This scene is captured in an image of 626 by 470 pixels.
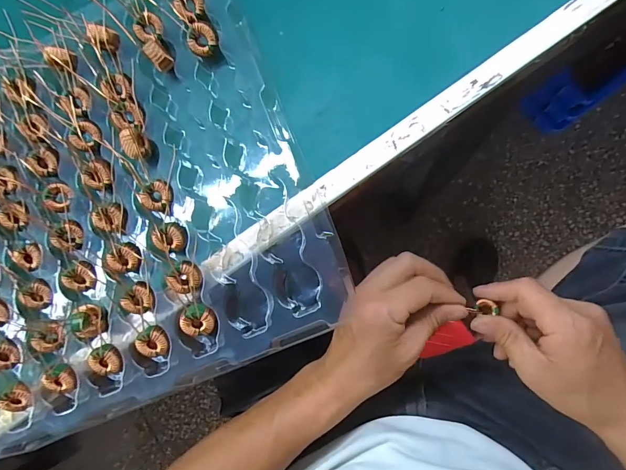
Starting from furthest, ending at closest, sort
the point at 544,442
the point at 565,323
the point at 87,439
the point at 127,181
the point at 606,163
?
the point at 87,439 > the point at 606,163 > the point at 544,442 > the point at 127,181 > the point at 565,323

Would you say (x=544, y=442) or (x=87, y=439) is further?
(x=87, y=439)

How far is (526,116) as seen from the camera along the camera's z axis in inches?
34.48

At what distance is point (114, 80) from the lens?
0.29 meters

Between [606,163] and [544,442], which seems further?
[606,163]

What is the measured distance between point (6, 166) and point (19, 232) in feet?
0.17

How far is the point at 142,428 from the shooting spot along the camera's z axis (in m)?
1.04

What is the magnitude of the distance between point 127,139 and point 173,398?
37.34 inches

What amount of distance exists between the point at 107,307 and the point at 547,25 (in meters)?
0.36

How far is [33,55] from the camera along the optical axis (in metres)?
0.30

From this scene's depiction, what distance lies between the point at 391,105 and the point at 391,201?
669 mm

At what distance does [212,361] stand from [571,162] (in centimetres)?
99.4

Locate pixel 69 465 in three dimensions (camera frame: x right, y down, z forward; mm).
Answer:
(-700, 667, 1055)

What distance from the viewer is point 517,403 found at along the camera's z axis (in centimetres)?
33.5

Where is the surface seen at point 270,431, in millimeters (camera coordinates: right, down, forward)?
(-32, 153, 275)

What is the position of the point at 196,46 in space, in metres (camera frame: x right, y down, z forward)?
(-0.084, -0.137, 0.277)

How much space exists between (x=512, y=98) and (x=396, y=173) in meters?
0.33

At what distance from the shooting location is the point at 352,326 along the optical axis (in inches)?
10.71

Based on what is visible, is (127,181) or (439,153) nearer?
(127,181)

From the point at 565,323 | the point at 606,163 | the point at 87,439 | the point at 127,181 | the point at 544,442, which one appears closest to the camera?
the point at 565,323

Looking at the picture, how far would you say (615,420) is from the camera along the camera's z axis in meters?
0.23

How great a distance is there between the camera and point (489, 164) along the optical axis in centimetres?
90.5

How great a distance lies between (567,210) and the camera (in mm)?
869
